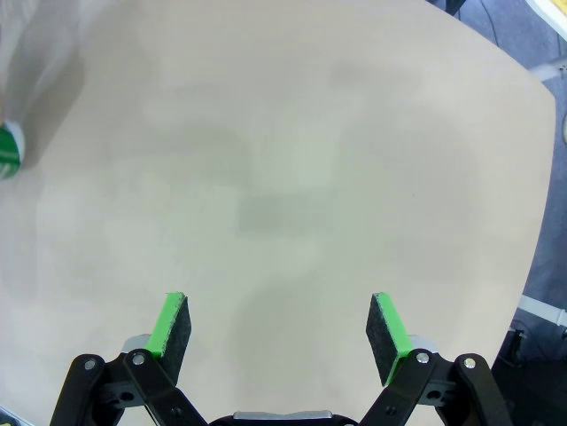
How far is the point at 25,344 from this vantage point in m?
0.233

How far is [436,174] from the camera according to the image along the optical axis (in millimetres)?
270

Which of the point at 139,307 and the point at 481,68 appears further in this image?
the point at 481,68

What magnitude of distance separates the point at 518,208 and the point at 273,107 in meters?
0.280

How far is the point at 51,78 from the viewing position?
0.223 metres

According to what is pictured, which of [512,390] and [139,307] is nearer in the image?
[139,307]

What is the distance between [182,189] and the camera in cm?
24.5

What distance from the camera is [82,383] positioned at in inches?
2.73

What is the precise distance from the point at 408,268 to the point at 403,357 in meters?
0.195

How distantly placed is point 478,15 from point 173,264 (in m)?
1.789

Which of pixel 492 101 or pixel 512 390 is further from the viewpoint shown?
pixel 512 390

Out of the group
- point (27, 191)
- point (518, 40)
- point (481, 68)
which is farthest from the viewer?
point (518, 40)

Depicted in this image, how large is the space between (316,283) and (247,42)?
0.702 feet

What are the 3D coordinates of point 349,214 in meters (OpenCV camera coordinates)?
(0.054, -0.004, 0.262)

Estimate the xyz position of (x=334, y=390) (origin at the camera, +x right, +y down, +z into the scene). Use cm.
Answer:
(4.7, 16.2, 27.1)

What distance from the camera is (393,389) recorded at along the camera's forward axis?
0.075 metres

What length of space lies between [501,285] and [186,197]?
0.331 metres

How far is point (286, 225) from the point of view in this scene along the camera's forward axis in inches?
10.11

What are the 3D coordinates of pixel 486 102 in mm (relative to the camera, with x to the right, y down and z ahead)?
(212, -122, 272)

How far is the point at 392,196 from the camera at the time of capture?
0.872 feet

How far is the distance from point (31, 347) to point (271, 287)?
26.3cm

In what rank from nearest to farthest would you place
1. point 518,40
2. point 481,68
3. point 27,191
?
point 27,191 < point 481,68 < point 518,40

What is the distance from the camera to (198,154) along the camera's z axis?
0.245 metres
